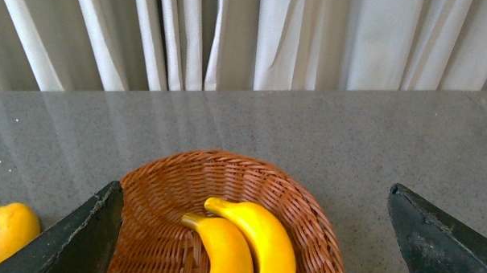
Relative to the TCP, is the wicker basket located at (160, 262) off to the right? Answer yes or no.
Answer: No.
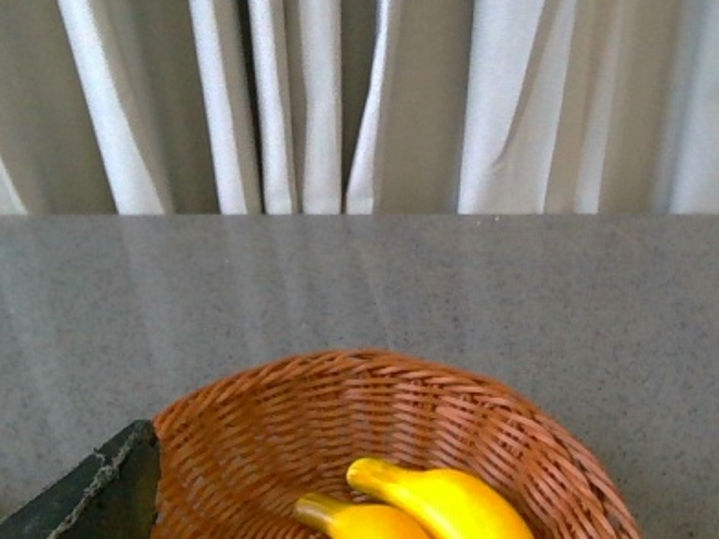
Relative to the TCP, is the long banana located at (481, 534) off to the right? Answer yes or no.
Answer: Yes.
